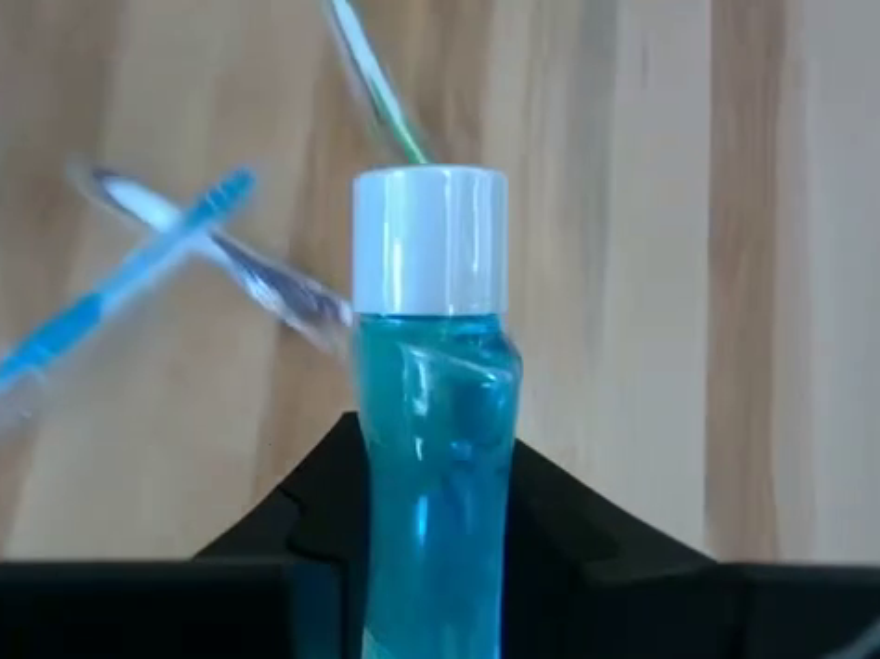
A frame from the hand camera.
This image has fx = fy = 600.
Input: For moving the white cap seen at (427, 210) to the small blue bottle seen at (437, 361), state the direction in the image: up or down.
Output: Down.
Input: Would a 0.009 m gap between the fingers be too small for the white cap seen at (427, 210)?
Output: Yes.
